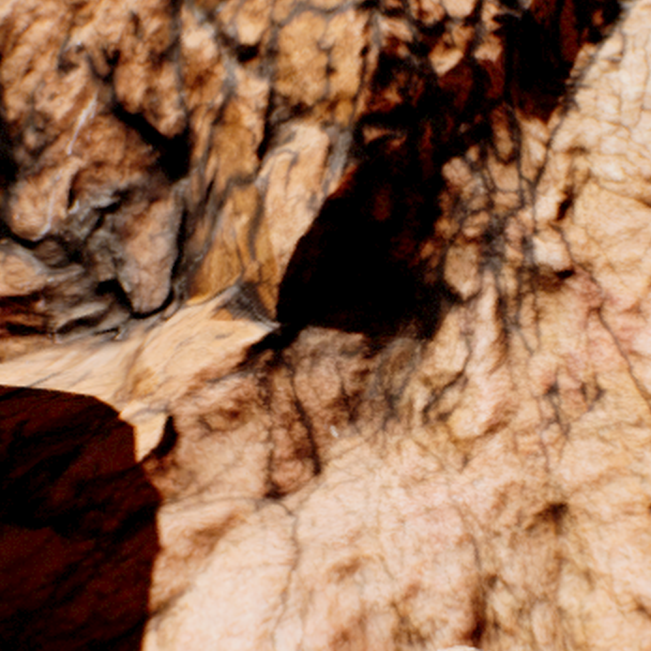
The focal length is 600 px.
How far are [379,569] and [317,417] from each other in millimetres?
3186

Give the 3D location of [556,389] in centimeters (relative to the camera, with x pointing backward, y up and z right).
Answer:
(-956, -108, 388)

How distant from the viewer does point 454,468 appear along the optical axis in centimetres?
921

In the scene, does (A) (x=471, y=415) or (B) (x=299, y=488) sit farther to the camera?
(A) (x=471, y=415)

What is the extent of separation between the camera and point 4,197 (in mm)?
14832

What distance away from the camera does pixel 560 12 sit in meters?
13.0

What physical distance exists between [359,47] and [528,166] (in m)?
3.70

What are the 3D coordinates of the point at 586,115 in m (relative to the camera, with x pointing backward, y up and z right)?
(-12.23, 4.25, 5.39)

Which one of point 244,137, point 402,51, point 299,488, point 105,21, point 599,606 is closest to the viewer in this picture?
point 599,606

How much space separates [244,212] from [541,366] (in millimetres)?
6042

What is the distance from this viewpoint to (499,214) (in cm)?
1109

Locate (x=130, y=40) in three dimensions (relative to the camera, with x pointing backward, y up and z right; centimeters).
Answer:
(-1408, 583, -391)

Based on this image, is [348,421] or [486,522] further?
[348,421]

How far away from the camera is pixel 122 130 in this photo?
14.1 meters

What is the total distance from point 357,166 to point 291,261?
2026mm

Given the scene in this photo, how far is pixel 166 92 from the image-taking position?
1349 cm

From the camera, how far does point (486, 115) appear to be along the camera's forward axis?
446 inches

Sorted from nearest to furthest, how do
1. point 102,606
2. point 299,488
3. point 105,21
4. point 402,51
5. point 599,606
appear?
point 102,606 → point 599,606 → point 299,488 → point 402,51 → point 105,21

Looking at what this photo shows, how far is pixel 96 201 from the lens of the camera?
14.3 m

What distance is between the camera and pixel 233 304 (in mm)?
11084

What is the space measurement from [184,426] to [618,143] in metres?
9.89

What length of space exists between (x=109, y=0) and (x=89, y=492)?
11122 mm

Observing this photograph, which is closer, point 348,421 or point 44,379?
point 348,421
